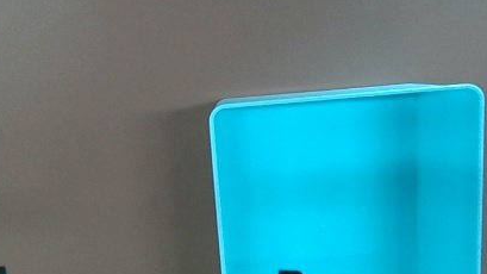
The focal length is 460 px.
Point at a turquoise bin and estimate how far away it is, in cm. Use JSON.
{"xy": [349, 187], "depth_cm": 51.4}
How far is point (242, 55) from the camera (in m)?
0.496
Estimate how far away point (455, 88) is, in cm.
40.5
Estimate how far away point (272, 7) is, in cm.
48.7
